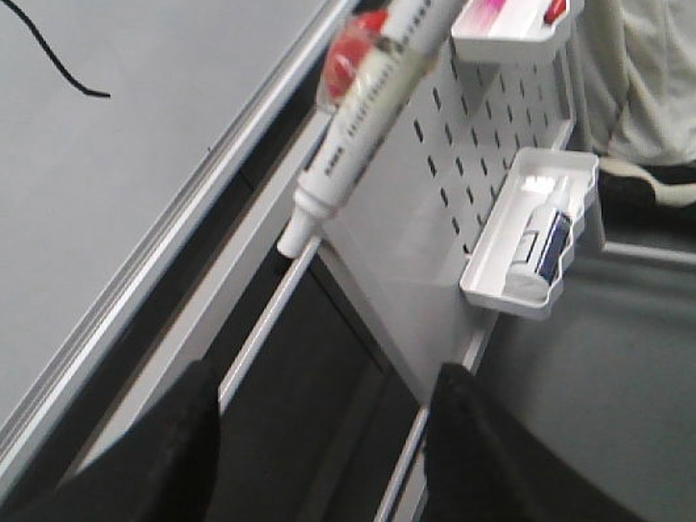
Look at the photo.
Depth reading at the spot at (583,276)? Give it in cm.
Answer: 116.5 cm.
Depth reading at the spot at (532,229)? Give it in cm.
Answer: 63.9 cm.
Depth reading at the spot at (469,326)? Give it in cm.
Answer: 69.1 cm.
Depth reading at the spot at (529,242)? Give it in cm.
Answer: 63.0 cm.
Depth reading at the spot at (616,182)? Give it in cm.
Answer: 111.6 cm.
